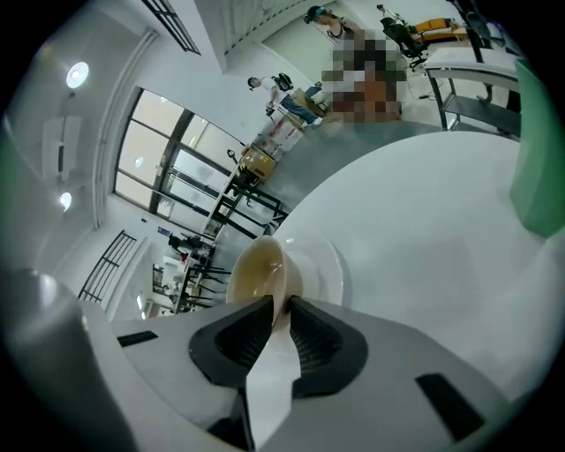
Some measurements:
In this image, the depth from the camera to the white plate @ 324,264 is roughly 0.14 meters.
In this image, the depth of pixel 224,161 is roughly 3.34 meters.
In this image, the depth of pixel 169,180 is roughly 3.15 meters.
